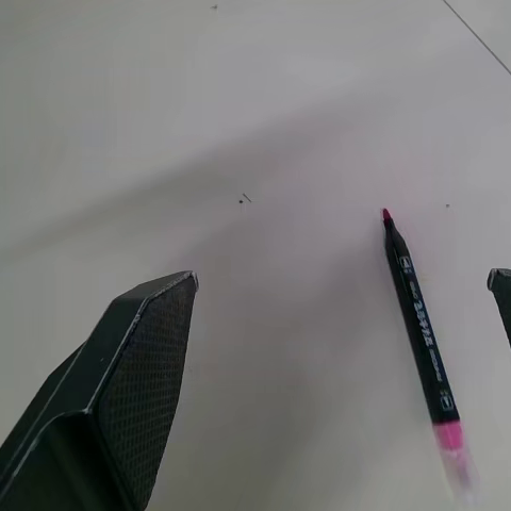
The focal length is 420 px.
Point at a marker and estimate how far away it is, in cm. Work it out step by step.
Position in the image: (439, 396)
Edge pixels: (414, 358), (438, 351)
Apparent size = √((438 - 414)² + (358 - 351)²) = 25 px
True size ≈ 1.1 cm
Distance = focal length × true size / apparent size = 420 × 1.1 / 25 = 18.5 cm
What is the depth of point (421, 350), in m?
0.193
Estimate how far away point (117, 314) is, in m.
0.071
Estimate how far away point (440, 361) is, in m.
0.190
